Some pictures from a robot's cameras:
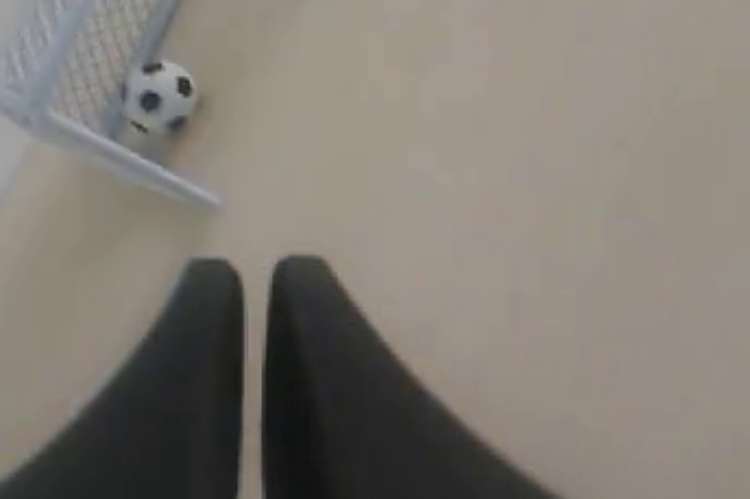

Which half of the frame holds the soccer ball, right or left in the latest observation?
left

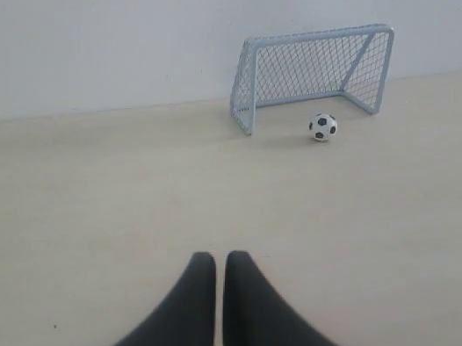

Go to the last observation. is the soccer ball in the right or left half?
right

